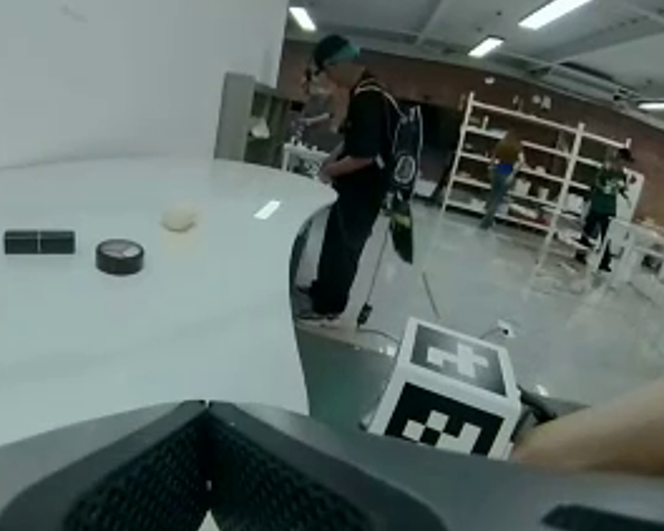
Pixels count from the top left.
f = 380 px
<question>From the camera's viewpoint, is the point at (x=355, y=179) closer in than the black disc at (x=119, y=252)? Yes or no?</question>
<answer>no</answer>
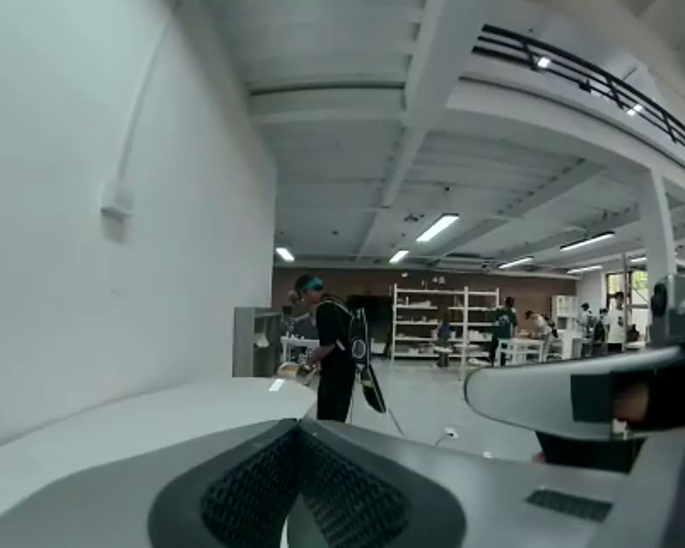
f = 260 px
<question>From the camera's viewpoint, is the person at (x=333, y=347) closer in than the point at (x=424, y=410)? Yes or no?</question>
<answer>yes</answer>
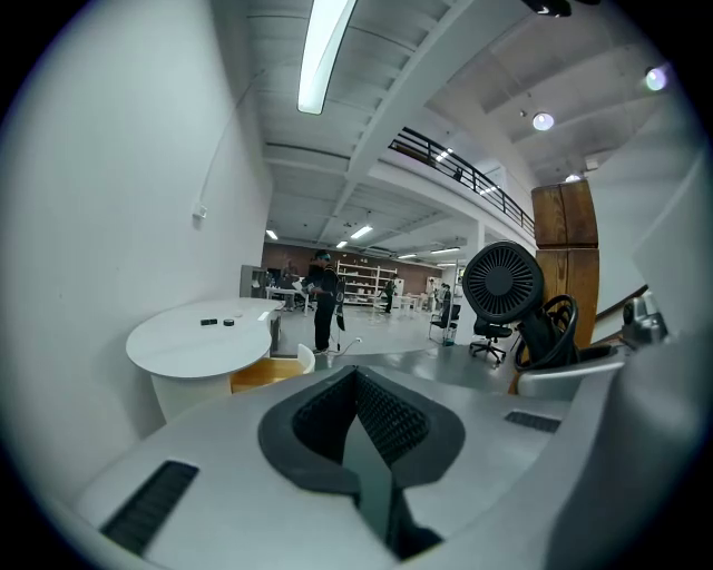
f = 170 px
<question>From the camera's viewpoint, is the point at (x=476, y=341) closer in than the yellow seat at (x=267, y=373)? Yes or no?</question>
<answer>no</answer>
